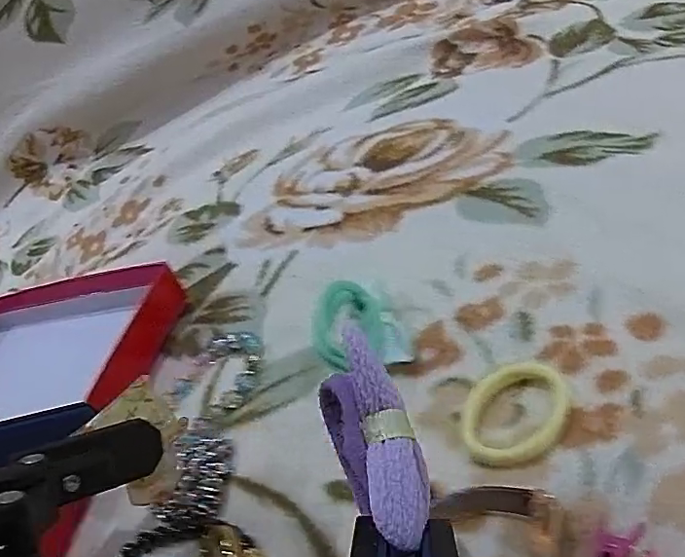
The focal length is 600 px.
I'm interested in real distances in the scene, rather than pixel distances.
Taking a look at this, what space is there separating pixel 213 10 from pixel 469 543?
0.514m

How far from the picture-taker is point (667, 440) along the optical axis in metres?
0.156

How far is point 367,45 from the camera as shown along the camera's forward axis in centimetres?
49.1

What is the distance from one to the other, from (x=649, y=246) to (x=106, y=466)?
21.3cm

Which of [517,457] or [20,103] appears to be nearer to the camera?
[517,457]

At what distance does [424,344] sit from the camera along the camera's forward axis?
0.767 feet

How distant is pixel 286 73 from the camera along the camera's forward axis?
0.522 meters

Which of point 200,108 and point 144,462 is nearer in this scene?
point 144,462

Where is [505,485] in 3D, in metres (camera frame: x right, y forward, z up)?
(0.050, 0.172, -0.063)

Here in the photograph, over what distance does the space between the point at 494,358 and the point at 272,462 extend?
93mm

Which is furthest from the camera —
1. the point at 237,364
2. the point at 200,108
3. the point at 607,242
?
the point at 200,108

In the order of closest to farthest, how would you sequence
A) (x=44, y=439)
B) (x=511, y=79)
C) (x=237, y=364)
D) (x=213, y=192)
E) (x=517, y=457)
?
(x=517, y=457) < (x=44, y=439) < (x=237, y=364) < (x=511, y=79) < (x=213, y=192)

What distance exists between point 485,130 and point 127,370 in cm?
23.5

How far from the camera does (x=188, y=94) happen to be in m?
0.559

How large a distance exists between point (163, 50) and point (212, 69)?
2.08 inches

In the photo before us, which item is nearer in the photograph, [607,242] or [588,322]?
[588,322]

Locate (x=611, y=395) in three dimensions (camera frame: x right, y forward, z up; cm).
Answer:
(8.7, 17.7, -3.6)

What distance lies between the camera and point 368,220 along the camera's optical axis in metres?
0.312

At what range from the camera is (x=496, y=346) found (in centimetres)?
21.6

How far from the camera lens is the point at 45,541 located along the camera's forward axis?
0.733ft

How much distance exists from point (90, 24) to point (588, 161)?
49.6 cm

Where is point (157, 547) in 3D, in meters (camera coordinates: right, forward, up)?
(-0.076, 0.212, -0.103)

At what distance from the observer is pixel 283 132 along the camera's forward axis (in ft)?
1.470
